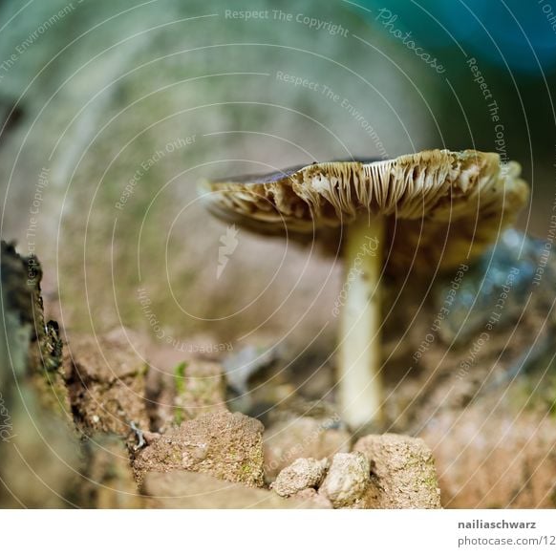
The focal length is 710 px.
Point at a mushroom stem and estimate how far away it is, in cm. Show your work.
Position in the image: (361, 325)
Edges: (357, 428), (365, 220)
Span in the image = √((365 - 357)² + (428 - 220)²) = 208 px
Physical span ≈ 3.5 cm
Distance = focal length × physical span / span in the image = 710 × 3.5 / 208 = 11.9 cm
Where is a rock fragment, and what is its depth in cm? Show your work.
Position in the image: (208, 449)
Edges: (137, 456), (261, 445)
Span in the image = √((261 - 137)² + (456 - 445)²) = 124 px
Physical span ≈ 1.9 cm
Distance = focal length × physical span / span in the image = 710 × 1.9 / 124 = 10.9 cm
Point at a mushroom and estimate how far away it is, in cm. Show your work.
Position in the image: (368, 219)
Edges: (227, 222), (523, 181)
Span in the image = √((523 - 227)² + (222 - 181)²) = 299 px
Physical span ≈ 5.0 cm
Distance = focal length × physical span / span in the image = 710 × 5.0 / 299 = 11.9 cm
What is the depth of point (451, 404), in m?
0.122
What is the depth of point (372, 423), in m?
0.119
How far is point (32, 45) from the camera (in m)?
0.120
